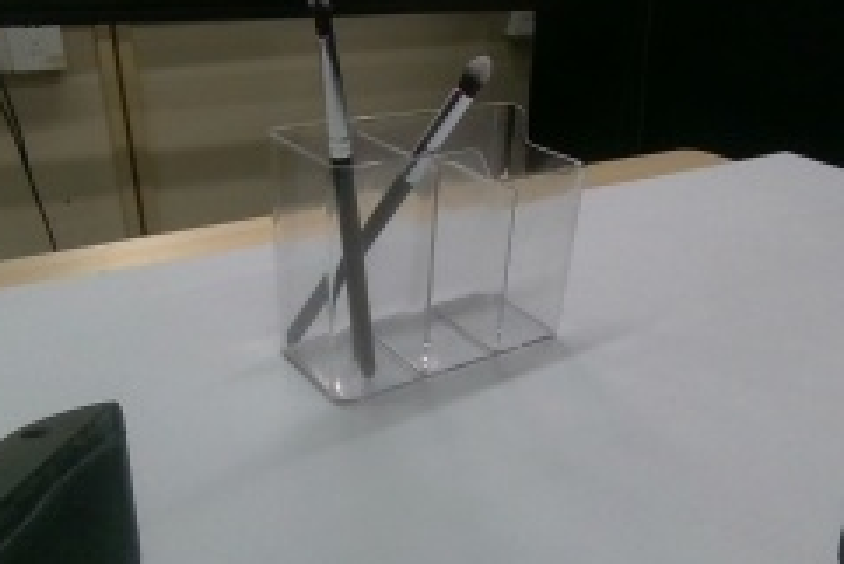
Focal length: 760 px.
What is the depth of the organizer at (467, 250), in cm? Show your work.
Physical size ≈ 13.1 cm
Edges: (278, 266), (571, 239)
Size in pixels = √((571 − 278)² + (266 − 239)²) = 294 px
Distance from the camera = focal length × physical size / size in pixels = 760 × 13.1 / 294 = 33.9 cm
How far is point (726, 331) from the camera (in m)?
0.390
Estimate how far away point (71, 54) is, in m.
1.295
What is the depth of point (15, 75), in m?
1.256
